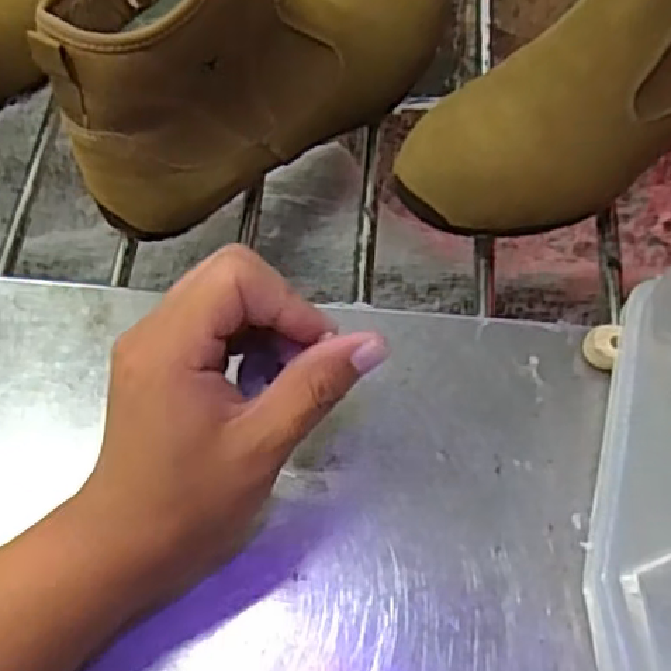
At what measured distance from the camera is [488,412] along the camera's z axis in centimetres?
41.1

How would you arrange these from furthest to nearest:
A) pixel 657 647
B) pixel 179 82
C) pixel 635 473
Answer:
1. pixel 179 82
2. pixel 635 473
3. pixel 657 647

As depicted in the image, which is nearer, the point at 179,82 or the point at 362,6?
the point at 179,82

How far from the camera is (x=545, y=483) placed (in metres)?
0.395

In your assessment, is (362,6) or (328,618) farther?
(362,6)

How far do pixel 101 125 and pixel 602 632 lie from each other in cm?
32.6

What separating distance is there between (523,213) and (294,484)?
0.636 feet

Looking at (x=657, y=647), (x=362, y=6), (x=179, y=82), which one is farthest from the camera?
(x=362, y=6)

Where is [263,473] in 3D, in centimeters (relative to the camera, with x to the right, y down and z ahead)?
(-2.6, 4.9, 29.6)

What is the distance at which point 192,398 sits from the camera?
0.926ft

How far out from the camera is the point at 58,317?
42.5 centimetres

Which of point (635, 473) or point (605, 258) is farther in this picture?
point (605, 258)

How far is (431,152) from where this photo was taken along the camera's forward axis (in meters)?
0.450

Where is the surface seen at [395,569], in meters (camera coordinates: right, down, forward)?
(0.026, 0.103, 0.373)

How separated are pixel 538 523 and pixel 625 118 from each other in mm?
228

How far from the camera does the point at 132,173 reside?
1.438ft

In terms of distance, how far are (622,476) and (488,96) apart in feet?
0.719

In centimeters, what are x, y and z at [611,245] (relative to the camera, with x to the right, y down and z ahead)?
(15.9, -5.2, 50.0)

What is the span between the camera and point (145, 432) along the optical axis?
0.282 metres

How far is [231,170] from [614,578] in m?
0.282

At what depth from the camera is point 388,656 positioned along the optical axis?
357mm

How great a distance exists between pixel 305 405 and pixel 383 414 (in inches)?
4.53

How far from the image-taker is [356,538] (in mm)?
378
